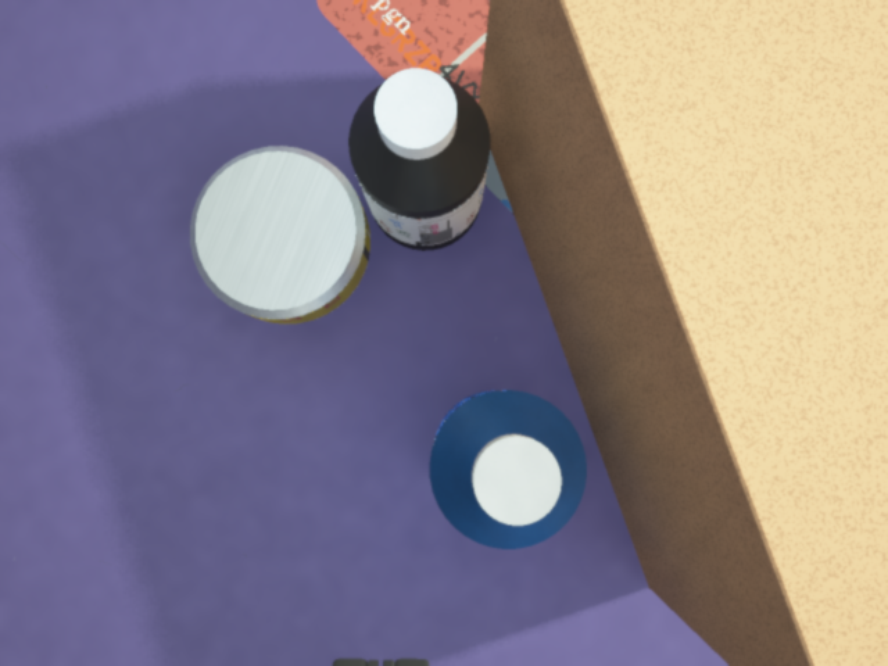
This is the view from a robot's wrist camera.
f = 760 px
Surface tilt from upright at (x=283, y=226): 90°
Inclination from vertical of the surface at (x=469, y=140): 34°
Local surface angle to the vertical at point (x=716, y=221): 90°
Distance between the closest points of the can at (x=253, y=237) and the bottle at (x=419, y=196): 0.3 cm
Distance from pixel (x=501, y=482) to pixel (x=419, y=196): 11.9 cm
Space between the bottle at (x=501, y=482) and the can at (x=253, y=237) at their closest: 7.8 cm
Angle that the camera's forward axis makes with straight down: 5°
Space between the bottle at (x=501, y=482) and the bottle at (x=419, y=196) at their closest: 7.7 cm
